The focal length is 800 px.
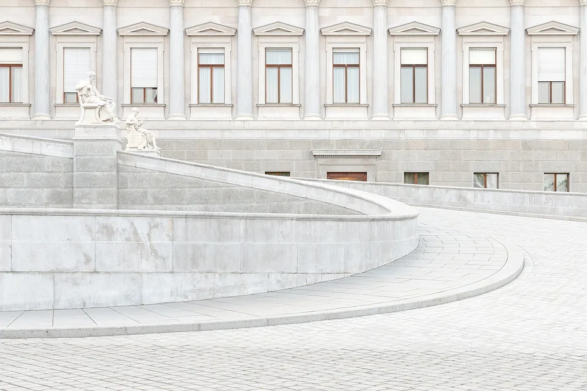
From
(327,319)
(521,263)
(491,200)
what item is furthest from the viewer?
(491,200)

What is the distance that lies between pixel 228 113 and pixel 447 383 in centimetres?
3336

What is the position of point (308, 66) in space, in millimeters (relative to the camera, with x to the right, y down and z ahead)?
(752, -6462, 40188)

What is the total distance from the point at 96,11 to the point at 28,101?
5662mm

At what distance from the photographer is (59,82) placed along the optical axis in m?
40.1

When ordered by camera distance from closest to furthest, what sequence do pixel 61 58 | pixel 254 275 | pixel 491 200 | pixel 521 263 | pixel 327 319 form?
pixel 327 319, pixel 254 275, pixel 521 263, pixel 491 200, pixel 61 58

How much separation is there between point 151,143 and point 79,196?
6.22 meters

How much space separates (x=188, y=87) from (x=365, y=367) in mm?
33321

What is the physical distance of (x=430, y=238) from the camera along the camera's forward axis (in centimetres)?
2081

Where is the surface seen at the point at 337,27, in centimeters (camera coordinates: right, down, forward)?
(224, -848, 4044)

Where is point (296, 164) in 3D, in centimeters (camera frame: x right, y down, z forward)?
(14, -155, 3928)

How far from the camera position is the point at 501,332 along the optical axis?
10.5 meters

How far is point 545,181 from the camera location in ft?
131

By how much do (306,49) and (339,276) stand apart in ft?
89.1

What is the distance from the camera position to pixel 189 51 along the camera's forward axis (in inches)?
1590

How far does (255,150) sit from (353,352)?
3036 centimetres

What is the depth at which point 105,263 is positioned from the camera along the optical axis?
41.6ft

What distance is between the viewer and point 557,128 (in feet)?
130

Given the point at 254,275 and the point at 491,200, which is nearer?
the point at 254,275

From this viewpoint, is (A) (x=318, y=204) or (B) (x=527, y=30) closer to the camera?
(A) (x=318, y=204)

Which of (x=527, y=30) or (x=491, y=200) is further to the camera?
(x=527, y=30)

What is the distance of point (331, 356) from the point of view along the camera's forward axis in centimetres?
905

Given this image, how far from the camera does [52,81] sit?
4006cm
